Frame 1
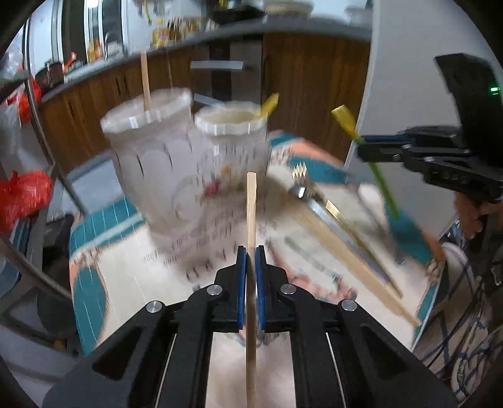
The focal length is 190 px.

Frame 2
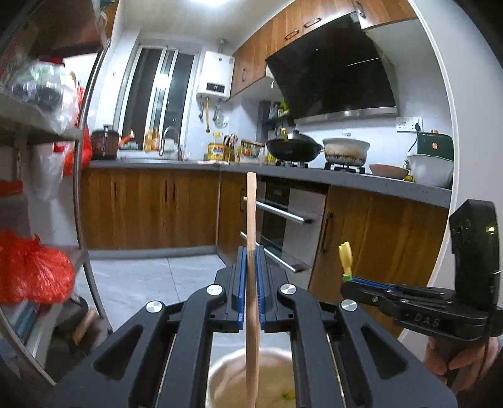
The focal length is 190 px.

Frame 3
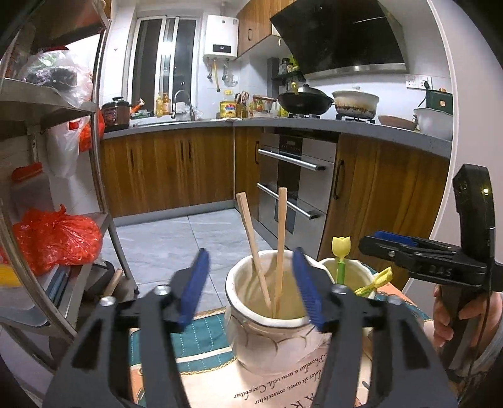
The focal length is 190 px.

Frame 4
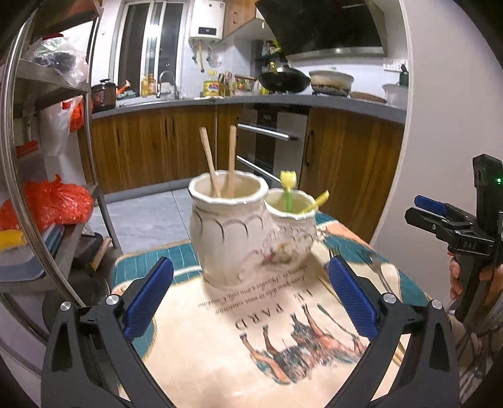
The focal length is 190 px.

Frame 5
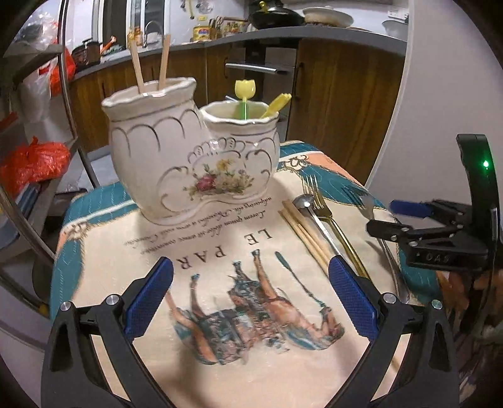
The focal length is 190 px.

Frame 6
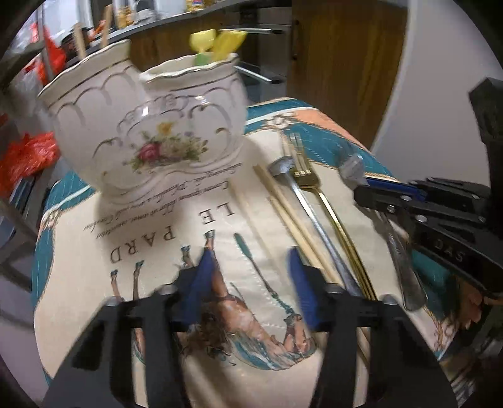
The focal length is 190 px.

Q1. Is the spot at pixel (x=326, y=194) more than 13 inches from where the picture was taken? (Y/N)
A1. N

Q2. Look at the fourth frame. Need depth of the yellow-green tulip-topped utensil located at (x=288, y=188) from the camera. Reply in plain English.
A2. It's about 11.1 inches away.

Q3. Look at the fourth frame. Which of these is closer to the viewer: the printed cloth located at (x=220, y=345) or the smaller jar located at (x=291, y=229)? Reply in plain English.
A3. The printed cloth is closest.

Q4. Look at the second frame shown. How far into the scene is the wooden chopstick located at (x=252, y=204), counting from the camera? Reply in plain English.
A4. Approximately 6.1 inches.

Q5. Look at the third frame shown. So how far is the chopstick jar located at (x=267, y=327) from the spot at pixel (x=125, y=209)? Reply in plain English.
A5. 63.5 inches

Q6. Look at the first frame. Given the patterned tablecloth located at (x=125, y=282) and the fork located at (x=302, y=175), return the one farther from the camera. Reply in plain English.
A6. Probably the fork.

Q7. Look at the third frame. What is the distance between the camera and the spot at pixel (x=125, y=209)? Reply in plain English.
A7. 52.9 inches.

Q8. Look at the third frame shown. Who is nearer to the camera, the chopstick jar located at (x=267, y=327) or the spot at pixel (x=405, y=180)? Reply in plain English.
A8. It's the chopstick jar located at (x=267, y=327).

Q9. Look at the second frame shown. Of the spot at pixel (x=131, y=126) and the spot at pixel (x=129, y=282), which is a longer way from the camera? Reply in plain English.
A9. The more distant is the spot at pixel (x=131, y=126).

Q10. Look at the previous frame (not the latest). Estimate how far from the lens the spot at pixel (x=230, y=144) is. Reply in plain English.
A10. I'd estimate 6.4 inches.

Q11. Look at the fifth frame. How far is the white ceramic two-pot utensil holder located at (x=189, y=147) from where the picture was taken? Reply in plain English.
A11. That's 5.6 inches.

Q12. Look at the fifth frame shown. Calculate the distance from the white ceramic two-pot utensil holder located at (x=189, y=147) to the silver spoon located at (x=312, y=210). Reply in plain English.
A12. Close to 5.8 inches.

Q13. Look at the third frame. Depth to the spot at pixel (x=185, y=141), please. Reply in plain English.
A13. I'd say 53.7 inches.

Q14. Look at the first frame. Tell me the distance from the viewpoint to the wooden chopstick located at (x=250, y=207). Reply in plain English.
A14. 5.9 inches.

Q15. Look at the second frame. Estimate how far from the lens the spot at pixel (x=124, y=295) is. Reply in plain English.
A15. Depth: 35.6 inches.

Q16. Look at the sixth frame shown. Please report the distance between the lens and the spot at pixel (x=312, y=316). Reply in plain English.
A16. The spot at pixel (x=312, y=316) sits about 2.6 inches away.

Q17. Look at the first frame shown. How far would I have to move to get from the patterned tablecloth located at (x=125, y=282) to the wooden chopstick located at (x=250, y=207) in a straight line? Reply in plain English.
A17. They're about 5.8 inches apart.

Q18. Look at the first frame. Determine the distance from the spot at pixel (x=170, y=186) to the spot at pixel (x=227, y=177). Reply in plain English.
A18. Approximately 2.5 inches.

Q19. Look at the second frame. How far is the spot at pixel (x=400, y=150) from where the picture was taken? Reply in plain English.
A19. Roughly 30.7 inches from the viewpoint.

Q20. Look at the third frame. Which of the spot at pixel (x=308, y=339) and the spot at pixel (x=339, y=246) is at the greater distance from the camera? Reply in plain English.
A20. the spot at pixel (x=339, y=246)

